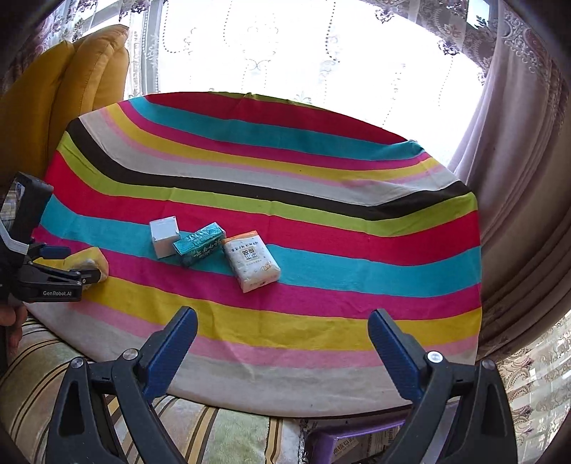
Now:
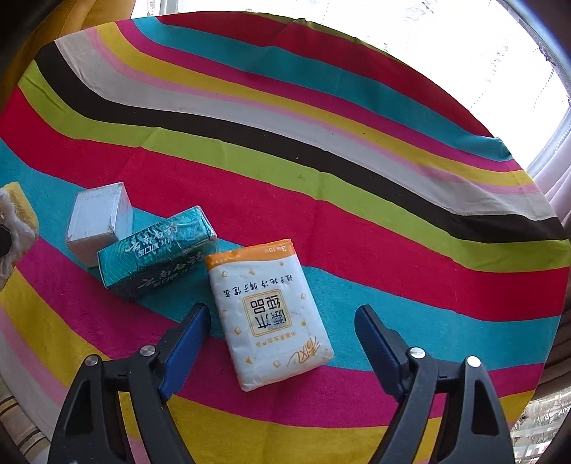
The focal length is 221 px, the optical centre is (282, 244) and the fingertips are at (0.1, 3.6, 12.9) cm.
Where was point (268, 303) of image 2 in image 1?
[249, 251]
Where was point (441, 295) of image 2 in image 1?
[356, 252]
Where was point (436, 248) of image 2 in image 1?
[351, 228]
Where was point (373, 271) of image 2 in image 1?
[305, 243]
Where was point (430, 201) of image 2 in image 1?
[348, 202]
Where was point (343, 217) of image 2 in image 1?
[285, 221]
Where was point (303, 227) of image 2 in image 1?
[263, 228]
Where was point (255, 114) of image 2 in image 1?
[227, 172]
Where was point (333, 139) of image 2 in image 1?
[278, 180]
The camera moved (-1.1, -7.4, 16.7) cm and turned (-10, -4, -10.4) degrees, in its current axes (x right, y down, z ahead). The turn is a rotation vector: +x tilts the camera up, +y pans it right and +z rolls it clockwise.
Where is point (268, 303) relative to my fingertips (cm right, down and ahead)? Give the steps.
Same point in image 1: (249, 251)
Lens distortion: small
With the camera's turn undone = (249, 251) rotated by (10, 4, 10.4) degrees = (267, 208)
Parallax in y = 208 - 303 = -95 px
Pixels from centre = 208 - 244 = -36 px
Depth = (focal length × move down - pixels from centre × move ahead) / parallax = (221 × (-7.4) - (-36) × 16.7) / (-95) = (-1635.4 - (-601.2)) / (-95) = -1034.2 / (-95) = 10.9 cm
Right of the camera = (x - centre x) × depth / focal length = (268 - 282) × 10.9 / 221 = -0.7 cm
Down from the camera = (y - centre y) × depth / focal length = (303 - 244) × 10.9 / 221 = 2.9 cm
Offset = (right, down, depth) - fingertips = (-0.7, 2.9, 10.9) - (0.1, 3.6, 12.9) = (-0.8, -0.7, -2.0) cm
Between the fingers? maybe
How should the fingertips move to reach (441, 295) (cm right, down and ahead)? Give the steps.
Same point in image 1: (356, 252)
Lens distortion: too large to triangulate
Depth by eye ≈ 17.3 cm
Right of the camera ≈ 15.9 cm
Down from the camera ≈ 5.1 cm
Offset = (right, down, depth) - fingertips = (15.9, 5.1, 17.3) - (0.1, 3.6, 12.9) = (15.8, 1.5, 4.4) cm
Between the fingers? no
